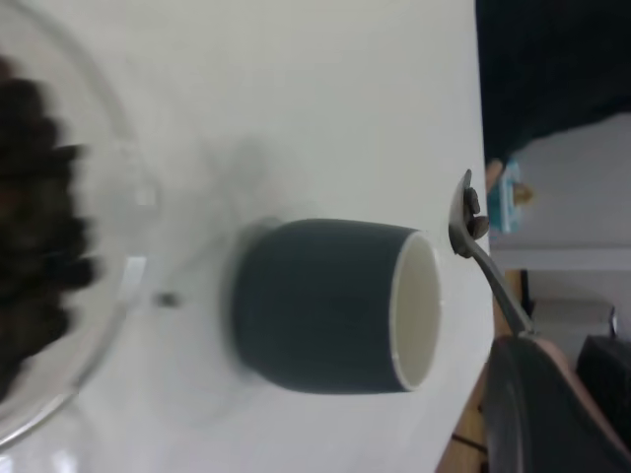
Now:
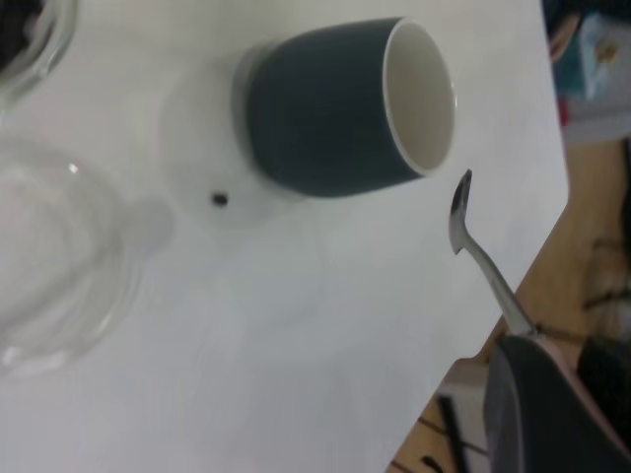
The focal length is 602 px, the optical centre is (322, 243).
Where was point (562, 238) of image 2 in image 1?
hidden
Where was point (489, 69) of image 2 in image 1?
[441, 223]
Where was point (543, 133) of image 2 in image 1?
[476, 280]
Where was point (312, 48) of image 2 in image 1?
[319, 241]
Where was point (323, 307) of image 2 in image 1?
out of view
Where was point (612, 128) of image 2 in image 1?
[521, 263]
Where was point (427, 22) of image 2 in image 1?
[397, 182]
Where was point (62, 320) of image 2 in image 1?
out of view
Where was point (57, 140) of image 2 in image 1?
hidden
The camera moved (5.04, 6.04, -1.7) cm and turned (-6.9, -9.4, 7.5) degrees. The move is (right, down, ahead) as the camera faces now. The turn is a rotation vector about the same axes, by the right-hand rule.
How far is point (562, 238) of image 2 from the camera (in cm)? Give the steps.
Match in image 1: hidden, so can't triangulate
Depth by eye ≈ 305.6 cm
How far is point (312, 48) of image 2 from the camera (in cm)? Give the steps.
Match in image 1: (319, 241)
Lens distortion: small
Corrected for the turn = (319, 241) rotated by (6.9, 9.4, -7.5) degrees = (414, 162)
Parallax in y = 162 - 48 = 114 px
Pixels from centre = 162 - 243 = -81 px
Depth = (focal length × move down - pixels from centre × move ahead) / parallax = (602 × 6.04 - (-81) × (-1.7)) / 114 = (3636.08 - 137.7) / 114 = 3498.38 / 114 = 30.7 cm
